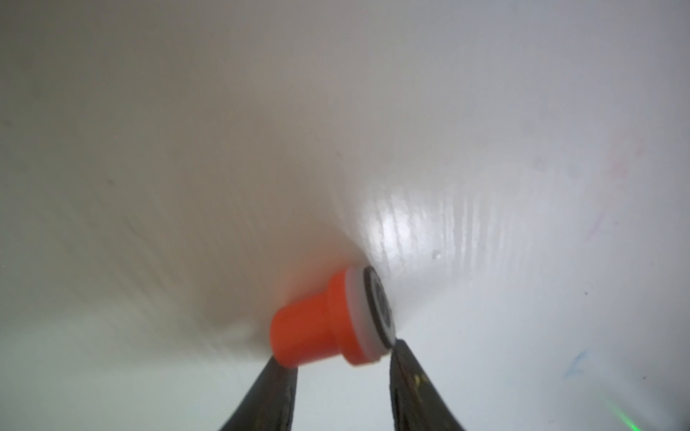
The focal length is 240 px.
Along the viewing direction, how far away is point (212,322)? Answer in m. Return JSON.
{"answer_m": 0.083}

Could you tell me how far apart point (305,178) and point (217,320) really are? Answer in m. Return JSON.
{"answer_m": 0.057}

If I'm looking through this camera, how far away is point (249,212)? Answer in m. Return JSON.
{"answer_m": 0.068}

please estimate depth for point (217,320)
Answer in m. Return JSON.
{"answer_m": 0.083}

